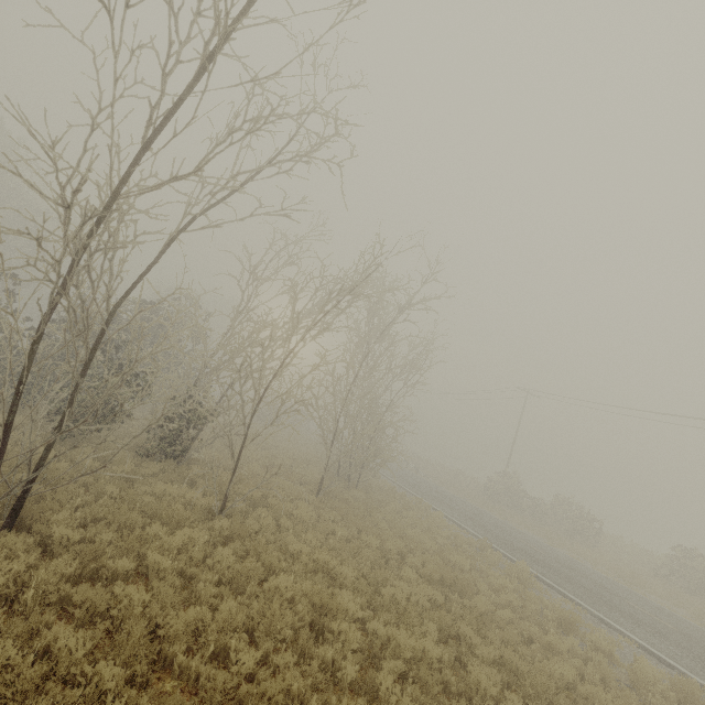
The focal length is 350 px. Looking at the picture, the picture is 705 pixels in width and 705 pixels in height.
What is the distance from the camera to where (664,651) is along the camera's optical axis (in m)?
10.9

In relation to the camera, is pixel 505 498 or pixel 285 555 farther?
pixel 505 498

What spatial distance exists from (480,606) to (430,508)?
40.2 feet

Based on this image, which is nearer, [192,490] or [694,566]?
[192,490]

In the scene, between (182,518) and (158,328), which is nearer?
(182,518)

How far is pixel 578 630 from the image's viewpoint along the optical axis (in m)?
10.6

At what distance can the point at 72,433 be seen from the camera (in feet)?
37.7

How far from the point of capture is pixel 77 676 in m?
4.28

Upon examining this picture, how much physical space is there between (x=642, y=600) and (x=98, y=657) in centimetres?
2121

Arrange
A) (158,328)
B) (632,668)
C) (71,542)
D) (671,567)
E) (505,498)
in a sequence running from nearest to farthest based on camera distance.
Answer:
(71,542), (632,668), (158,328), (671,567), (505,498)

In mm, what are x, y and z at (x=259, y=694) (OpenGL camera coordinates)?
(-1222, -4491, -4629)

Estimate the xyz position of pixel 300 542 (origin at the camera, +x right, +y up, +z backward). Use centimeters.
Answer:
(-149, -543, -1007)

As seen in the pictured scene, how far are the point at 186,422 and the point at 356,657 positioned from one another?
995 cm

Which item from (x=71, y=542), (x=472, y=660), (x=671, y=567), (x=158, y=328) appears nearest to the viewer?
(x=71, y=542)

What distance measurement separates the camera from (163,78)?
5258 millimetres

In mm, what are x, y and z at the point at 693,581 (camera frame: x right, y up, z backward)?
(20190, -13536, -20875)

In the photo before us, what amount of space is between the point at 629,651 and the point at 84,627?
560 inches

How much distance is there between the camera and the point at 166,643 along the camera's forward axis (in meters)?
5.09

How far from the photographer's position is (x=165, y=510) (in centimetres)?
894

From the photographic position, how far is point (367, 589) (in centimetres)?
862

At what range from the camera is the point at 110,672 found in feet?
14.2

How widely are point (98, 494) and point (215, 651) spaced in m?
5.98
